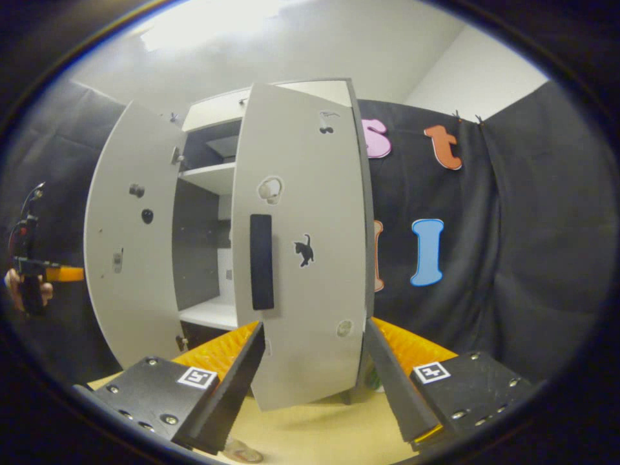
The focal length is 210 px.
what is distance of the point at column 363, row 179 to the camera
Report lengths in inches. Roughly 16.4 inches
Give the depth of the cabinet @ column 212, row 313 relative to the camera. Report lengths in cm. Roughly 49.7 centimeters
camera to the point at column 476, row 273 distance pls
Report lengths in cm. Roughly 72.4 centimeters
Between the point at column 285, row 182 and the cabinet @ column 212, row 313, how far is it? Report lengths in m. Roughly 0.453 meters
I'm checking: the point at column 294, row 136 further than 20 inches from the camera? No
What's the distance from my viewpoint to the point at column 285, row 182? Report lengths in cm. Roughly 33.3 centimeters
